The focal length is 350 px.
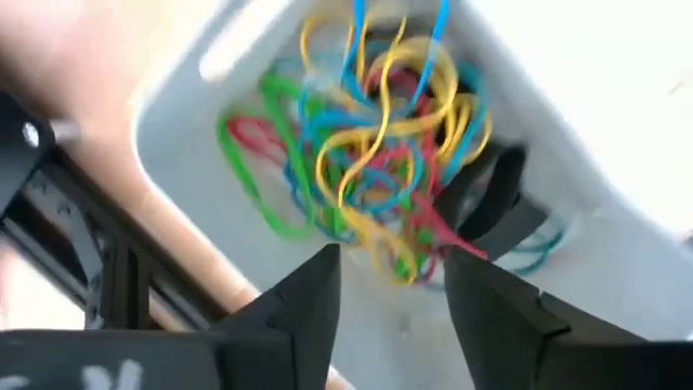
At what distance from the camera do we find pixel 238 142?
19.3cm

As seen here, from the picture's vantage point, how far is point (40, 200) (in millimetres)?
224

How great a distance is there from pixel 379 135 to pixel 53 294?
0.289 metres

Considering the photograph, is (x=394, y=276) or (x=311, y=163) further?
(x=394, y=276)

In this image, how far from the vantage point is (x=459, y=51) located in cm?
17.8

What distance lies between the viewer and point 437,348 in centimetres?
19.5

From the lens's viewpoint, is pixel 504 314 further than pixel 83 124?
No

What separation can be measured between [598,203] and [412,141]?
116 millimetres

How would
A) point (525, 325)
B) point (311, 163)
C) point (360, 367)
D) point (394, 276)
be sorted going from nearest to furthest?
point (525, 325) → point (360, 367) → point (311, 163) → point (394, 276)

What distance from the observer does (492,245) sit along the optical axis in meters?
0.175

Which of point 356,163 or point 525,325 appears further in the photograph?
point 356,163

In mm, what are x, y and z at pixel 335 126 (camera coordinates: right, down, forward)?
(-7, -35, 168)

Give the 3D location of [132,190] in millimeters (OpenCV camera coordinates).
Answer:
(-146, -6, 235)

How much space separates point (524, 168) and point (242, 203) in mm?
140

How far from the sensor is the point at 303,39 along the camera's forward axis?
160mm

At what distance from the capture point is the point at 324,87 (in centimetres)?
16.9

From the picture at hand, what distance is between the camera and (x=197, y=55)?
0.129 meters

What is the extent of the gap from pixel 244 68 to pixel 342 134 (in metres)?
0.055

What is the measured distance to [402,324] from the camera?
0.210 metres

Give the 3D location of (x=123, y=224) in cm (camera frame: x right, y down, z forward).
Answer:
(-15.0, 1.7, 23.2)

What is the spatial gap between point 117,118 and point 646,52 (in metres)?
0.298

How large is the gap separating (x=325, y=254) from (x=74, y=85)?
227 mm

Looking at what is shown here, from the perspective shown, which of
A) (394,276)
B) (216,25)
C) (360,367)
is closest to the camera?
(216,25)
